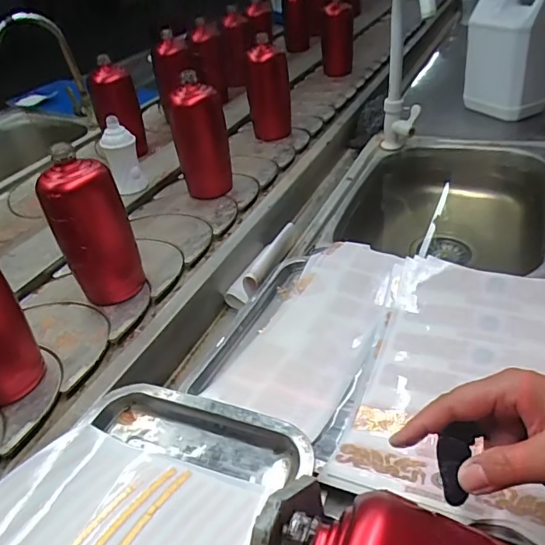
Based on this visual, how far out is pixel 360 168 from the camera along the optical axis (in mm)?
893

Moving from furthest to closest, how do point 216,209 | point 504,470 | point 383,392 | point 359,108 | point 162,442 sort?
1. point 359,108
2. point 216,209
3. point 383,392
4. point 162,442
5. point 504,470

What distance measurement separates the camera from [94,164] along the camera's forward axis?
54.9 cm

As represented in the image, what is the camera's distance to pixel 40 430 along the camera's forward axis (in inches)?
18.14

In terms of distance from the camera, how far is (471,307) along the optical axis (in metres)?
0.534

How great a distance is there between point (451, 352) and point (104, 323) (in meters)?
0.387

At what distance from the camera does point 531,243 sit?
84.6cm

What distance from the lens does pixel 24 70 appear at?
4.912 feet

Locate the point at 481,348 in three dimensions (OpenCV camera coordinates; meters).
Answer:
(0.210, 0.077, 0.490)

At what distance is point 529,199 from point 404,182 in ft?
0.723

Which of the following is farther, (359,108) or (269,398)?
(359,108)

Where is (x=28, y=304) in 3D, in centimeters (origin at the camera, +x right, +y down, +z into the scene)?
(-31.4, 4.1, 62.8)

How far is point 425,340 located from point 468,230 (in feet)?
1.484

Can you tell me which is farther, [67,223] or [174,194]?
[174,194]

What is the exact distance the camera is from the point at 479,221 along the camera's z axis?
0.881 meters

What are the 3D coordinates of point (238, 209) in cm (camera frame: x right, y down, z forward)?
(-5.3, -9.8, 75.9)

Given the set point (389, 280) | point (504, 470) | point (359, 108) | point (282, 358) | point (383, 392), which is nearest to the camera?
point (504, 470)

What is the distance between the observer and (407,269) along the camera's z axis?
0.581 metres

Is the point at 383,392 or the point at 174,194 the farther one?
the point at 174,194

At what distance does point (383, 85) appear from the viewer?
1276 millimetres

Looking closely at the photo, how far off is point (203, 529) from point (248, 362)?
20.3cm

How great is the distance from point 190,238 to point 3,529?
42.3 cm

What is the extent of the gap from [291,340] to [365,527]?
296 millimetres
